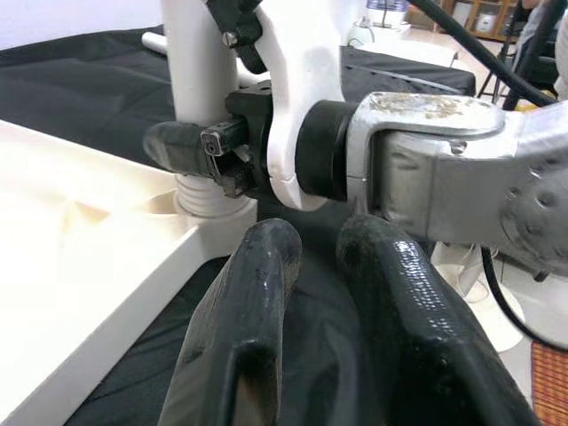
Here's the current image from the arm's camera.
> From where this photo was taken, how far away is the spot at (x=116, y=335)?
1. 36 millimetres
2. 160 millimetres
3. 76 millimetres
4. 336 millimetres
2
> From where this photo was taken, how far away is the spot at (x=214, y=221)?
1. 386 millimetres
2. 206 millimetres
2
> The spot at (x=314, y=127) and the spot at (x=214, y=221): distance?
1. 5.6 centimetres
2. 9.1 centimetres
2
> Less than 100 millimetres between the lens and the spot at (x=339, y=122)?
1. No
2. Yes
1
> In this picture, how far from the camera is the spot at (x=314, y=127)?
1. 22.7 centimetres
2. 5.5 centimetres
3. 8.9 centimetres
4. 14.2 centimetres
4
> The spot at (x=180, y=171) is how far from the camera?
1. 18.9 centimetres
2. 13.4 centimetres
1
